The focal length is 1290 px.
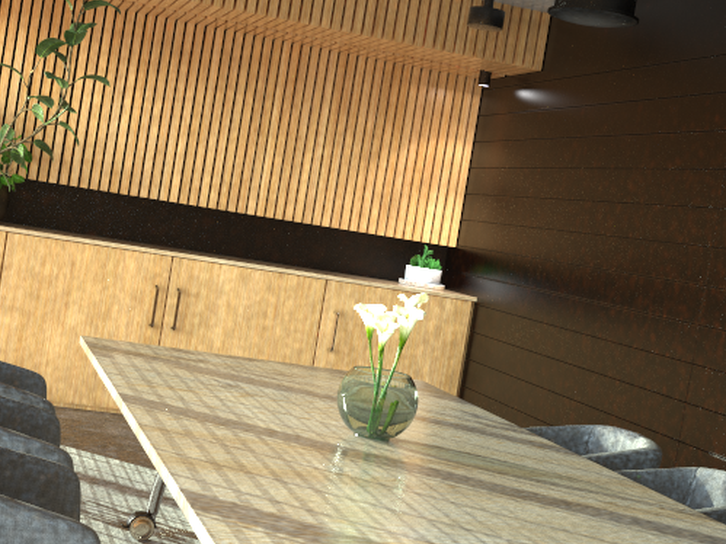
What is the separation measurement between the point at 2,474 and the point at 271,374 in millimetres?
2402

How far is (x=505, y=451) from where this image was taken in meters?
4.90

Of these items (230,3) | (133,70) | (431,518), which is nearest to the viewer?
(431,518)

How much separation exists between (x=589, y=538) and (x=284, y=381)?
2463 millimetres

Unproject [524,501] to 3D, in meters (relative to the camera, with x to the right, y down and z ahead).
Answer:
(0.49, 0.70, 3.98)

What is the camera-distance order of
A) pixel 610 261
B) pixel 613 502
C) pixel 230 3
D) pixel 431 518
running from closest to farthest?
pixel 431 518, pixel 613 502, pixel 610 261, pixel 230 3

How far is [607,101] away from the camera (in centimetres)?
876

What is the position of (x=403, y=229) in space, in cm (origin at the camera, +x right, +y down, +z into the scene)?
(34, -36, 1086)

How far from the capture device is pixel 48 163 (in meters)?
9.91

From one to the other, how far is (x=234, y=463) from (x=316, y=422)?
1.05 m

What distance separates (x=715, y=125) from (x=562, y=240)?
1.83 m

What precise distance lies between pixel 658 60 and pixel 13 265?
4.71 meters

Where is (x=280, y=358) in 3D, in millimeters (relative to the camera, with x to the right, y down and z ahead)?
(-643, 669, 9957)

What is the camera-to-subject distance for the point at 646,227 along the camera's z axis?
26.4ft

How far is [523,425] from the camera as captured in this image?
927 centimetres

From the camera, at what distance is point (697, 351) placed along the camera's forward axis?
7.32 metres

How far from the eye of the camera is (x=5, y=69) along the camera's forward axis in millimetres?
9750

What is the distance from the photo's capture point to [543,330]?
30.1 ft

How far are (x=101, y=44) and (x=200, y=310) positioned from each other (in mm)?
2307

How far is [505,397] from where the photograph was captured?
961cm

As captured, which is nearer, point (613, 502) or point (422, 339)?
point (613, 502)

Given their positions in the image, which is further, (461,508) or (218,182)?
(218,182)

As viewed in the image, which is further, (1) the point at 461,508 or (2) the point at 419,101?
(2) the point at 419,101
